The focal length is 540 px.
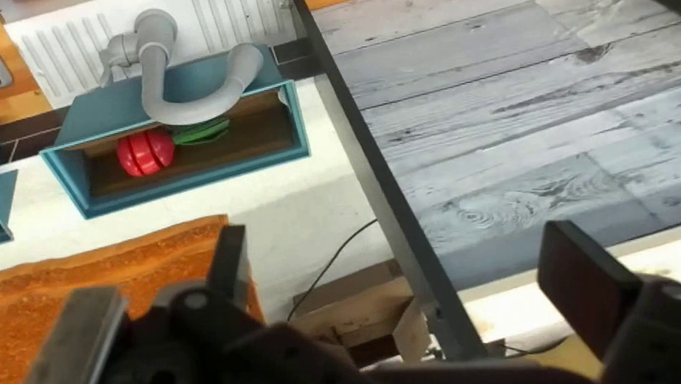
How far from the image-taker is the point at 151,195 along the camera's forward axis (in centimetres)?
58.0

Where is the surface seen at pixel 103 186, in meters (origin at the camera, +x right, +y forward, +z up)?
(-0.263, 0.590, 0.007)

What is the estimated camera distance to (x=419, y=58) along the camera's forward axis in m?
0.531

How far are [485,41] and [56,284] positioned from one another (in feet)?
1.417

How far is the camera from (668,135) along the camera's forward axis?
40.4cm

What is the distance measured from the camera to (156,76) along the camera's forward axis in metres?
0.528

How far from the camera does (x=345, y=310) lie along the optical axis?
5.423 ft

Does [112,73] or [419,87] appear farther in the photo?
[112,73]

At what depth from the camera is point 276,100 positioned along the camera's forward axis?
0.638m

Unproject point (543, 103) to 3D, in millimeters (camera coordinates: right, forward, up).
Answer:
(166, 453, 73)

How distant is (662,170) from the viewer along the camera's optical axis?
1.249ft

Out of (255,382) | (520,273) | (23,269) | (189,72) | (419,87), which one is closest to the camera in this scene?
(255,382)

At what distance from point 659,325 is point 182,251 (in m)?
0.315

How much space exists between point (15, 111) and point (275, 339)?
26.77 inches

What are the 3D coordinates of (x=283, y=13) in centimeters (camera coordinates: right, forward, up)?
(-6.7, 63.7, 21.1)

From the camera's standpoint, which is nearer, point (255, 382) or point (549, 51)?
point (255, 382)

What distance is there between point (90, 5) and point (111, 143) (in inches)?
6.11

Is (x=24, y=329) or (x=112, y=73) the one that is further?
(x=112, y=73)

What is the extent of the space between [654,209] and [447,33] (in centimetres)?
27.9

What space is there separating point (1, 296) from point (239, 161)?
0.300 m

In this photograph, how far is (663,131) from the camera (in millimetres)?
407

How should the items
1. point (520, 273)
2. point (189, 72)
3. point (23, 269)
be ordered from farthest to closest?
point (189, 72) → point (23, 269) → point (520, 273)

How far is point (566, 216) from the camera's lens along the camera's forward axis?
1.196 feet
